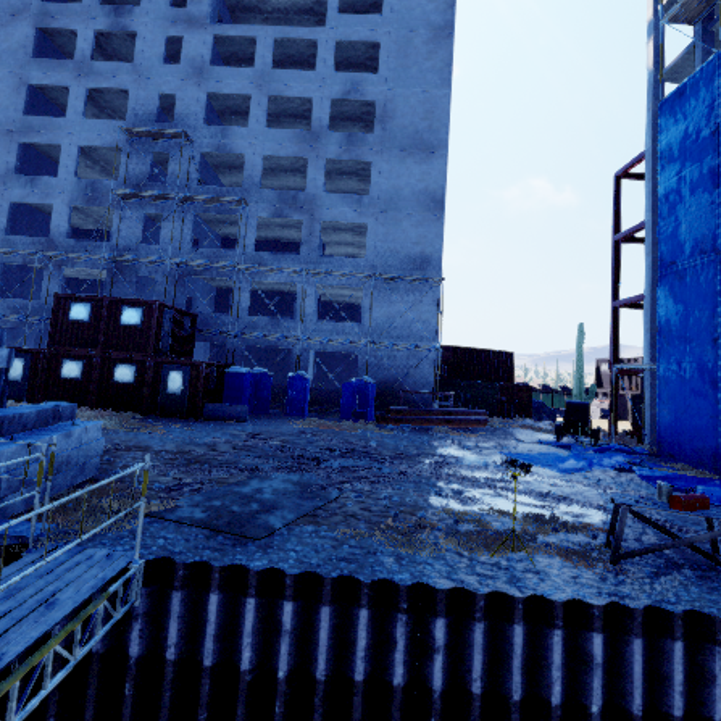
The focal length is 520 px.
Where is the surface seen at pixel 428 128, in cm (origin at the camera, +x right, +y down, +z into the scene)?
(419, -1461, 3128)

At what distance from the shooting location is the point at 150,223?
35047 millimetres

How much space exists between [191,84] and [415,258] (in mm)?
18356

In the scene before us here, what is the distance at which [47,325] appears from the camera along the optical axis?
30.9m

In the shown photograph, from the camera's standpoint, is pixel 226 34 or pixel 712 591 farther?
pixel 226 34

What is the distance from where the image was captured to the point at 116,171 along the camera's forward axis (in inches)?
1450

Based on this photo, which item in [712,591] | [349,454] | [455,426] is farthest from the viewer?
[455,426]

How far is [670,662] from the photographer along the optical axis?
7.22 meters

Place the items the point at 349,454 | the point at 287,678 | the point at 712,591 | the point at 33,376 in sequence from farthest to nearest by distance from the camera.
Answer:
the point at 33,376
the point at 349,454
the point at 712,591
the point at 287,678

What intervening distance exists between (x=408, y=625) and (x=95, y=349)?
20647 mm

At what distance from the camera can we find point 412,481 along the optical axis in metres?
14.1

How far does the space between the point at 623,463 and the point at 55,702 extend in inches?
733

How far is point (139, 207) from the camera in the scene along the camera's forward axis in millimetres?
31018

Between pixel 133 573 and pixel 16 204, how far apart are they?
34.8 metres

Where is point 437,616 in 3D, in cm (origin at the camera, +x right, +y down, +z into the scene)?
(98, 329, 717)

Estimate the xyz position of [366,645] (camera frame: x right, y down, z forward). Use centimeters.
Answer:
(6, 368, 717)

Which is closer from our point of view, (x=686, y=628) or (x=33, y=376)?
(x=686, y=628)

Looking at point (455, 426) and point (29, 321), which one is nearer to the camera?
point (455, 426)

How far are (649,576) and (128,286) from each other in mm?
28449

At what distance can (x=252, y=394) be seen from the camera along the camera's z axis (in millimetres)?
27279

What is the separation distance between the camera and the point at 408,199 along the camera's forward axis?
31200 millimetres

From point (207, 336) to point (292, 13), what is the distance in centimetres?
2461

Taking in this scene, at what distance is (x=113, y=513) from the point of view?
8753 mm
